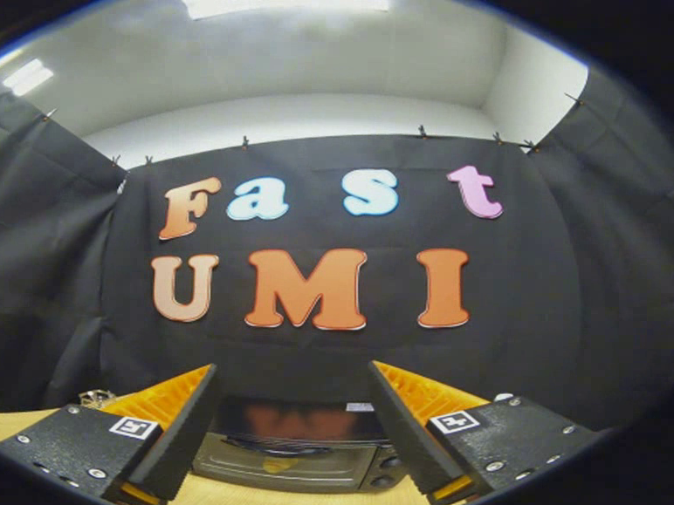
Compute the depth of the point at <120, 257> in camera coordinates. No need to be exact. Answer in a sentence. From the viewpoint of this photo, the point at <120, 257> is 1.01 m away.
Compute the depth of the point at <151, 328> in camera coordinates. No need to be exact. Answer in a sentence. From the viewpoint of this photo, the point at <151, 328> is 0.92 m away.
Compute the depth of the point at <58, 294> in camera coordinates. No need to be exact. Answer in a sentence. From the viewpoint of this photo, the point at <58, 294> is 0.77 m away.
Compute the depth of the point at <294, 378> in camera coordinates. No need to be exact. Answer in a sentence. From the viewpoint of this photo, the point at <294, 378> is 0.82 m away.
Compute the depth of the point at <487, 146> in camera coordinates. No need to be exact. Answer in a sentence. From the viewpoint of this photo, the point at <487, 146> is 1.05 m away.
Compute the depth of the point at <341, 295> in camera coordinates. No need to be exact. Answer in a sentence. From the viewpoint of this photo, the point at <341, 295> is 0.89 m away.
Camera distance of the point at <119, 142>? No need to be exact. Answer in a sentence. Relative to the camera, the point at <119, 142> sits at a depth of 1.98 m.
